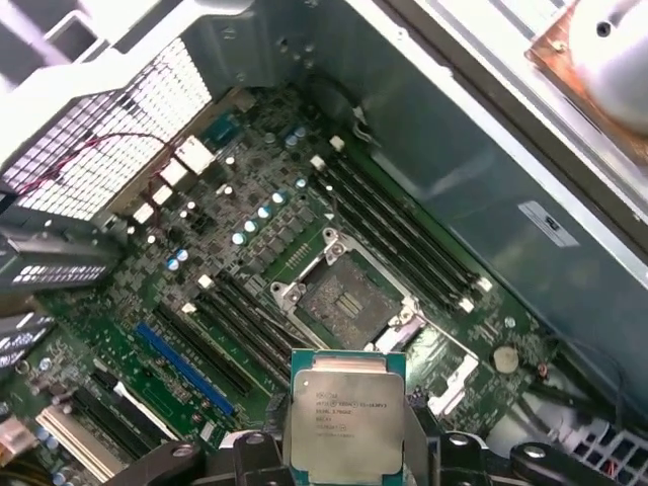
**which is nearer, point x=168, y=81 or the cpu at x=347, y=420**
The cpu at x=347, y=420 is in front.

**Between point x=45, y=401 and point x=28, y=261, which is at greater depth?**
Point x=45, y=401 sits farther back.

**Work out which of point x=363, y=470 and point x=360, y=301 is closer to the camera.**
That would be point x=363, y=470.

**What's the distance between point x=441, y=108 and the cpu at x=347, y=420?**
It comes to 141 mm.

